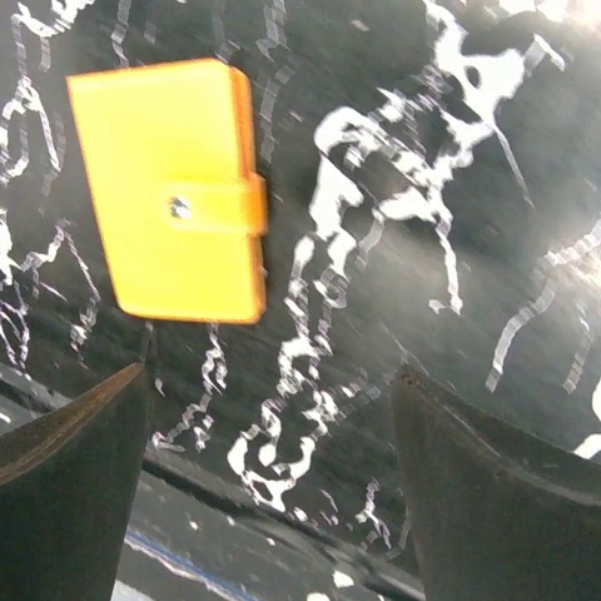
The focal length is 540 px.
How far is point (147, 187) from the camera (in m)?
0.223
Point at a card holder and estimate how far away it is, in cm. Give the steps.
Pixel: (162, 113)
Opposite edges: (155, 66), (194, 319)
Span in the image = √((194 − 155)² + (319 − 66)²) = 256 px
Real span ≈ 10.5 cm
Depth = focal length × real span ÷ span in the image = 540 × 10.5 ÷ 256 = 22.1 cm
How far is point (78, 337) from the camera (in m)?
0.305
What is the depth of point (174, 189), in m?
0.218
